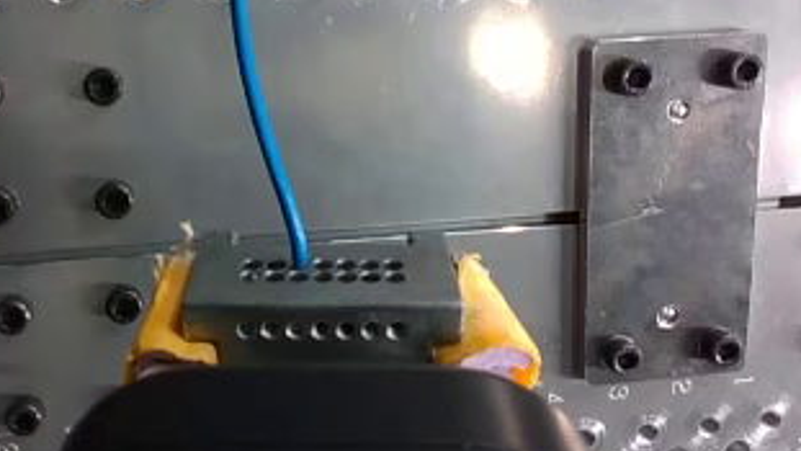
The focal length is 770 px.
Q1. Any idea how wide the black bolted plate is?
A1. 5.0cm

Q2. From where the camera stands, is the black bolted plate or the grey connector closer?
A2. the grey connector

Q3. How long does the black bolted plate measure from end to end?
A3. 9.9cm

